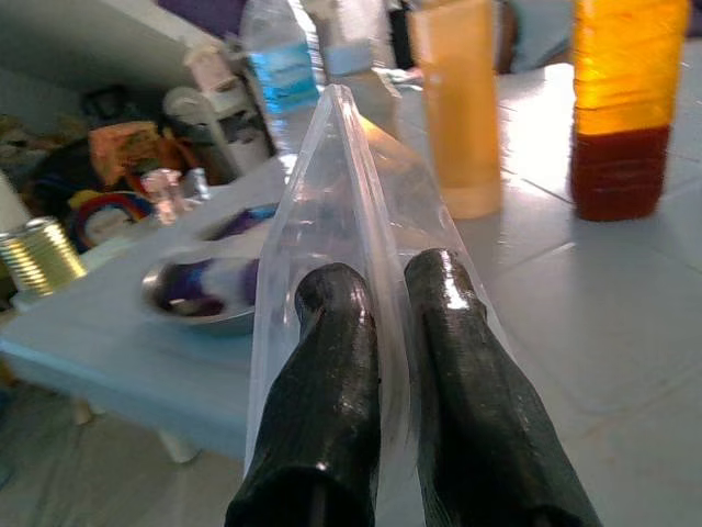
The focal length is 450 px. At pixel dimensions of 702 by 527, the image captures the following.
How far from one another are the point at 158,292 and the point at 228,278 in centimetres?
5.7

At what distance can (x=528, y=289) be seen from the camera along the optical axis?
0.266 metres

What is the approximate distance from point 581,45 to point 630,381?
7.88 inches

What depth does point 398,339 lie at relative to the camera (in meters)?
0.080

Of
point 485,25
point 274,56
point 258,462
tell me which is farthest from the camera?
point 274,56

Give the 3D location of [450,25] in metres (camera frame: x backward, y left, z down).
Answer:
(-0.294, -0.066, -0.154)

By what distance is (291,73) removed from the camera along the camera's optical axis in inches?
15.12

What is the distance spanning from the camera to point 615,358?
20.4 cm

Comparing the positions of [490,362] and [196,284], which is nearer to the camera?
[490,362]

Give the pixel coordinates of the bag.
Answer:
(341,175)

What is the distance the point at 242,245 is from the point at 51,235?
113.9cm

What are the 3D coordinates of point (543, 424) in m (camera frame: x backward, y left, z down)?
(-0.060, -0.026, 0.022)

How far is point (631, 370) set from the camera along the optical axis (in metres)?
0.197

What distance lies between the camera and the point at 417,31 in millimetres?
307

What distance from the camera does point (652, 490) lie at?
0.153 m

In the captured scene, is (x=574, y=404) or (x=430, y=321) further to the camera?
(x=574, y=404)

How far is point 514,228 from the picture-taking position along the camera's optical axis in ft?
1.075

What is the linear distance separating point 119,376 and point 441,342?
0.952 feet
